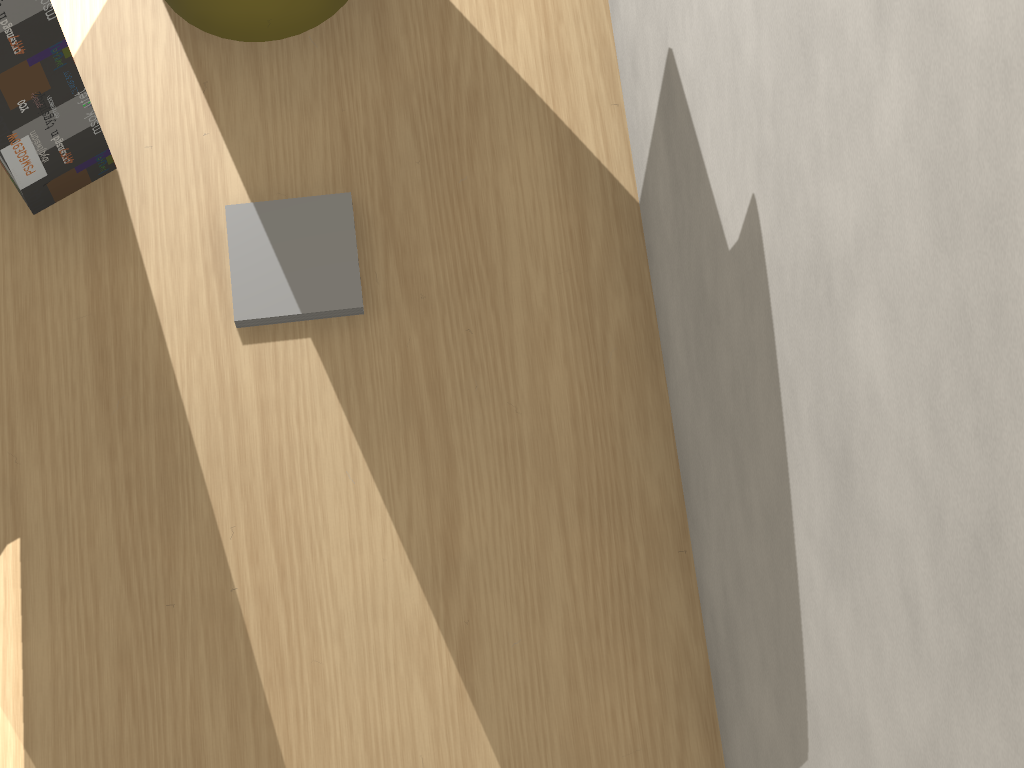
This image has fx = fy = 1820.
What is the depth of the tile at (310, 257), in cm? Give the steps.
Physical size ≈ 4.7 cm
Edges: (230, 266), (357, 253)
Apparent size = √((357 − 230)² + (266 − 253)²) = 128 px
Depth = focal length × physical size ÷ apparent size = 1820 × 4.7 ÷ 128 = 66.8 cm
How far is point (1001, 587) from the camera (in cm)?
30.1
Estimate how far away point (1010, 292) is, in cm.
28.2
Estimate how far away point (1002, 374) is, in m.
0.290
